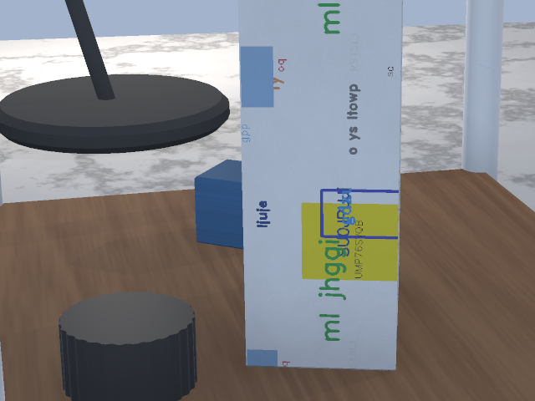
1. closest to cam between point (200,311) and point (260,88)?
point (260,88)
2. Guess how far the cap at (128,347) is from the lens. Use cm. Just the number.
48.9
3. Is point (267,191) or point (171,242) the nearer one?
point (267,191)
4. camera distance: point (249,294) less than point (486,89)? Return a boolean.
true
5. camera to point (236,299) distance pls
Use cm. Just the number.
59.9
